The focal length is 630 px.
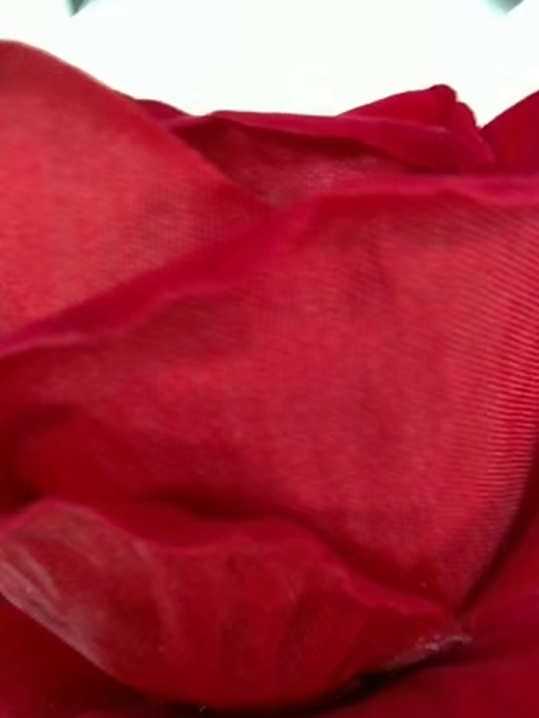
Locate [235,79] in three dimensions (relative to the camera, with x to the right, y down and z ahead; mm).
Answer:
(-10, -84, 191)

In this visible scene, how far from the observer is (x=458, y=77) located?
7.11 inches

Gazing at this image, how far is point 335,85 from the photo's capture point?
18.7 centimetres

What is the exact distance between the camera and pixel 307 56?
7.36 inches

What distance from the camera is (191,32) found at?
7.55 inches

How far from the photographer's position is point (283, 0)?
0.186 metres

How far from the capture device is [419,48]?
0.181 metres

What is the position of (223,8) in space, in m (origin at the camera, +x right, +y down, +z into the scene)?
(-0.014, -0.104, 0.189)

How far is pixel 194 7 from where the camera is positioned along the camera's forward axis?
0.190 metres

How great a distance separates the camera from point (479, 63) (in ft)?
0.587

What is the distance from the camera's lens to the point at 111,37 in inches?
7.72
